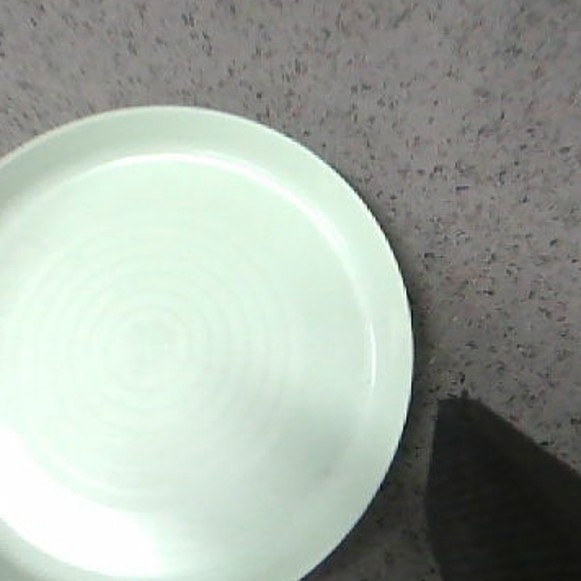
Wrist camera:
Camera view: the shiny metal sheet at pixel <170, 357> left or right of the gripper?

I don't see a shiny metal sheet.

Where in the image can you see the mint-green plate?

<147, 368>

